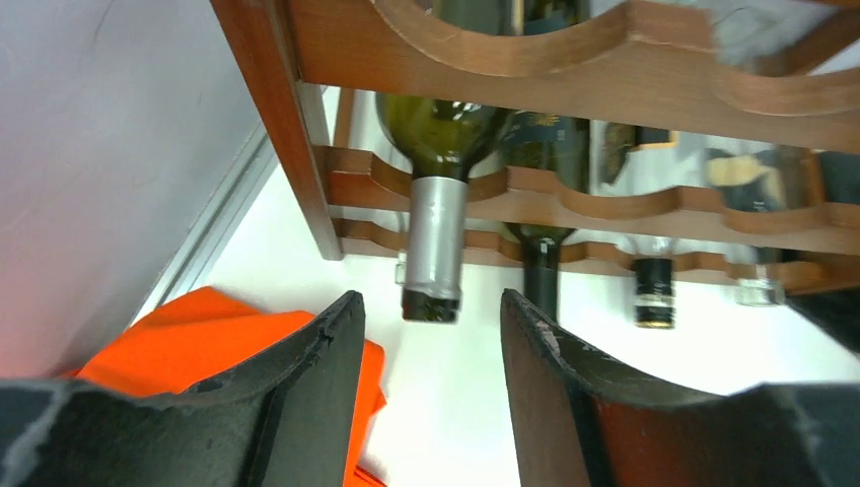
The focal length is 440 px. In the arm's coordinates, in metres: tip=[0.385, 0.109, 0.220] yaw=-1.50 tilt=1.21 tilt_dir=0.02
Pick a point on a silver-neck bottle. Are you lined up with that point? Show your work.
Silver-neck bottle: pixel (436, 204)
Going straight down, the gripper lands at: (398, 351)
Gap right in the image ≈ 0.009 m
Gap up in the image ≈ 0.056 m
Image right, in the arm's axes = (cos(yaw), sin(yaw)) = (cos(-1.50), sin(-1.50)) = (0.071, -0.997)
Image up, in the arm's axes = (-sin(yaw), cos(yaw)) = (0.997, 0.071)
Move = gap right × image right + gap up × image up = 0.009 × (0.071, -0.997) + 0.056 × (0.997, 0.071) = (0.056, -0.005) m
Goal = tip + move = (0.385, 0.109) + (0.056, -0.005) = (0.441, 0.104) m
Distance to move = √(0.056² + (-0.005)²) = 0.056 m
Lined up (within 0.02 m)? 0.056 ≥ 0.02, so no
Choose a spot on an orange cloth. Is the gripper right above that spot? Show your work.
Orange cloth: pixel (223, 346)
Going straight down, the gripper lands at: (398, 351)
Gap right in the image ≈ -0.112 m
Gap up in the image ≈ -0.003 m
Image right, in the arm's axes = (cos(yaw), sin(yaw)) = (cos(-1.50), sin(-1.50)) = (0.071, -0.997)
Image up, in the arm's axes = (-sin(yaw), cos(yaw)) = (0.997, 0.071)
Move = gap right × image right + gap up × image up = -0.112 × (0.071, -0.997) + (-0.003) × (0.997, 0.071) = (-0.011, 0.111) m
Goal = tip + move = (0.385, 0.109) + (-0.011, 0.111) = (0.374, 0.220) m
Distance to move = √((-0.011)² + 0.111²) = 0.112 m
Lined up (within 0.02 m)? 0.112 ≥ 0.02, so no
